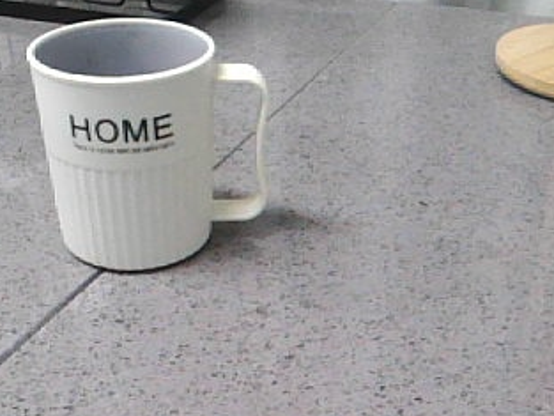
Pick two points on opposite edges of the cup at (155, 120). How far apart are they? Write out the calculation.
True span ≈ 11.6 cm
Opposite edges: (136, 17), (182, 259)
Span in the image = √((182 − 136)² + (259 − 17)²) = 246 px
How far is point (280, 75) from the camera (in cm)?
62.1
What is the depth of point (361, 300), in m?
0.396
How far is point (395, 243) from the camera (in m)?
0.436
